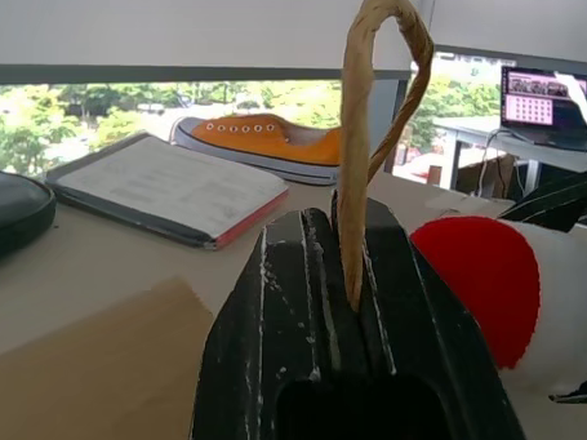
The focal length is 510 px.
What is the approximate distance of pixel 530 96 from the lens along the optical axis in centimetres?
157.2

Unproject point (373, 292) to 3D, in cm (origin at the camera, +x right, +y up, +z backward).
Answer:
(1.0, -0.9, -6.4)

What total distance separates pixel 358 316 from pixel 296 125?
2.298 ft

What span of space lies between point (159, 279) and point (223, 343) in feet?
1.193

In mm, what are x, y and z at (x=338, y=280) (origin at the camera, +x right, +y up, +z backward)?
(6, -8, -68)

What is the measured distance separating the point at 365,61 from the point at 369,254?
25 millimetres

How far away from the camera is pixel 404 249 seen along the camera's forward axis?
7.1 centimetres

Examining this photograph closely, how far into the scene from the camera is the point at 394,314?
2.45 inches

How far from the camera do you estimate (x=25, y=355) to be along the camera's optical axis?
0.303 meters

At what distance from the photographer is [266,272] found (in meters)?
0.068

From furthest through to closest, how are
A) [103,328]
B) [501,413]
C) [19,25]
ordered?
1. [19,25]
2. [103,328]
3. [501,413]

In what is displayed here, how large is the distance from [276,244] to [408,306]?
0.067 ft

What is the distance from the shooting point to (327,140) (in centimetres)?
71.2

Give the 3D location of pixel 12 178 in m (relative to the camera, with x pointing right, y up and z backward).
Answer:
(-0.293, 0.043, -0.520)

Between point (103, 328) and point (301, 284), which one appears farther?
point (103, 328)

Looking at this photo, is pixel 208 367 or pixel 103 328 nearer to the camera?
pixel 208 367

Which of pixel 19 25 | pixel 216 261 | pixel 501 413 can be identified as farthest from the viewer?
pixel 19 25

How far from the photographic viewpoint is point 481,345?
62 millimetres

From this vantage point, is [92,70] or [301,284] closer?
[301,284]

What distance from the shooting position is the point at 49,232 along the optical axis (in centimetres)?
47.7

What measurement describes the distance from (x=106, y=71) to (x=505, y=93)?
3.995 feet

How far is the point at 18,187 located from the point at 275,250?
50.3cm

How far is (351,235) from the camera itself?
0.069 metres
